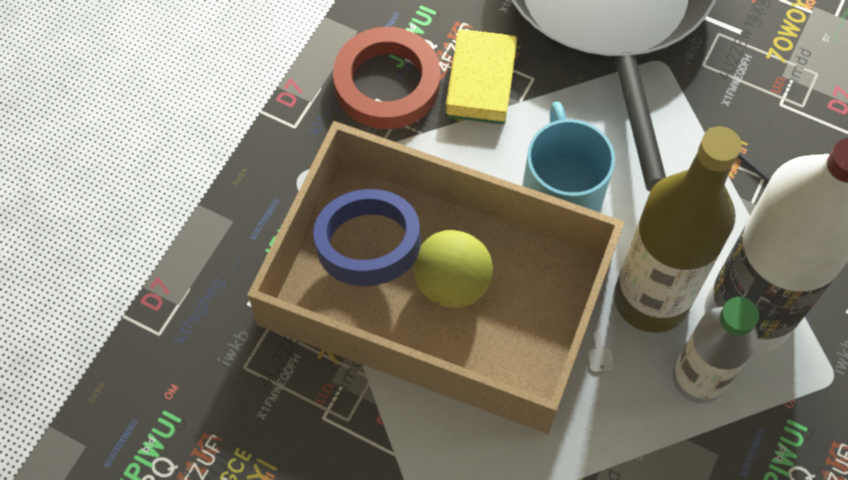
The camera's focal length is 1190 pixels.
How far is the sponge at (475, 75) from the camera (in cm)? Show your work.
Actual size ≈ 6.3 cm
Edge pixels: (451, 73), (510, 80)
Apparent size = √((510 - 451)² + (80 - 73)²) = 59 px
Distance from the camera = focal length · actual size / apparent size = 1190 · 6.3 / 59 = 127.1 cm
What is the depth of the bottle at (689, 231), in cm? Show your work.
Actual size ≈ 7.2 cm
Edge pixels: (644, 209), (722, 248)
Apparent size = √((722 - 644)² + (248 - 209)²) = 87 px
Distance from the camera = focal length · actual size / apparent size = 1190 · 7.2 / 87 = 98.5 cm
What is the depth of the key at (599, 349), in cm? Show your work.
Actual size ≈ 3.9 cm
Edge pixels: (597, 331), (602, 371)
Apparent size = √((602 - 597)² + (371 - 331)²) = 40 px
Distance from the camera = focal length · actual size / apparent size = 1190 · 3.9 / 40 = 116.0 cm
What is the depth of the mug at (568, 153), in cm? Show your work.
Actual size ≈ 8.6 cm
Edge pixels: (531, 141), (612, 169)
Apparent size = √((612 - 531)² + (169 - 141)²) = 86 px
Distance from the camera = focal length · actual size / apparent size = 1190 · 8.6 / 86 = 119.0 cm
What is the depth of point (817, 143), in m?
1.256
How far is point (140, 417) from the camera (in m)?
1.125
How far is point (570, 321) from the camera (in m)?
1.164
